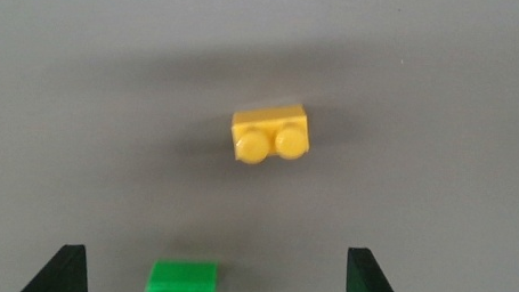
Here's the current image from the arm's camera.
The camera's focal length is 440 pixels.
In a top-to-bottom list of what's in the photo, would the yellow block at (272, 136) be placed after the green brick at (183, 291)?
No.
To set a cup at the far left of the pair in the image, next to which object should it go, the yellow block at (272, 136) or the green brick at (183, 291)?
The green brick.
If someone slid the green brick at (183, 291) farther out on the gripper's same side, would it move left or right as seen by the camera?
Left.
